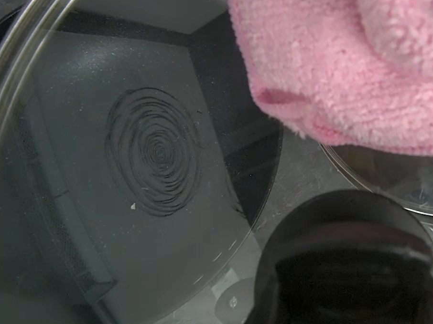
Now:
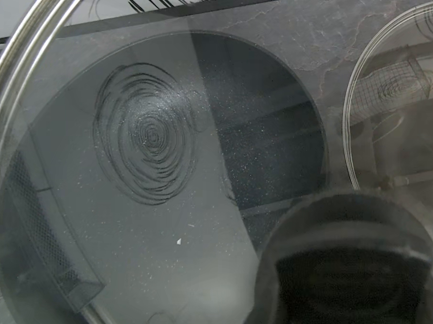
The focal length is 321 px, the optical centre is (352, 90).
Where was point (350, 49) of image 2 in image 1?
out of view
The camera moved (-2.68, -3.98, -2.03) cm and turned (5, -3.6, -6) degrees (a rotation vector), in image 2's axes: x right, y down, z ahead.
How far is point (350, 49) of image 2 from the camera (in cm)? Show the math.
Same point in image 1: out of view, so can't triangulate
Estimated depth ≈ 47.8 cm
